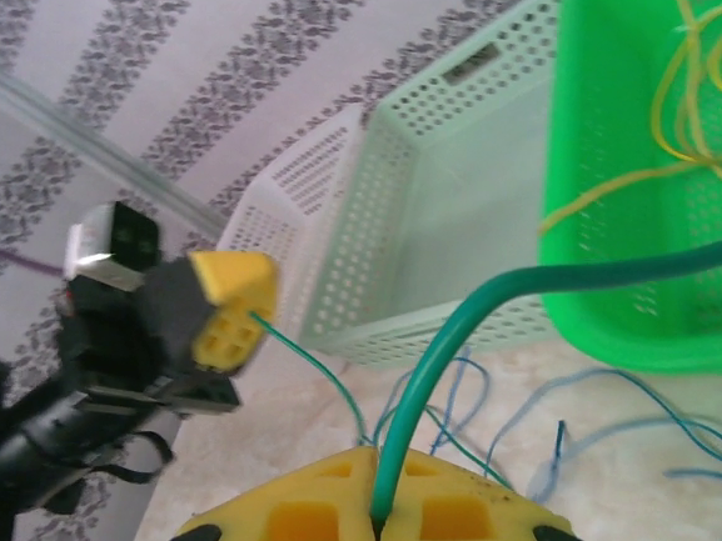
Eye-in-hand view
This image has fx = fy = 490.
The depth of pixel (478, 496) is 69 mm.
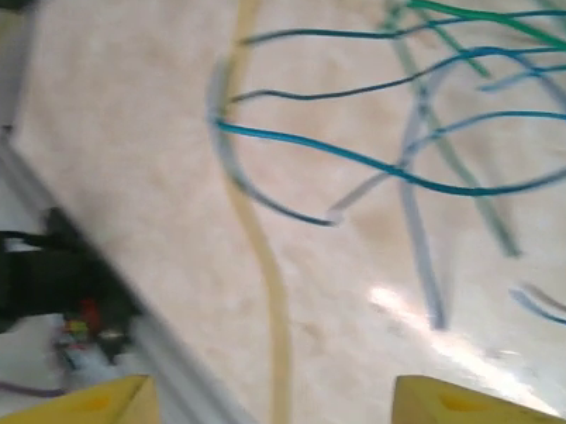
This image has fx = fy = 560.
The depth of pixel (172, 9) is 452 mm.
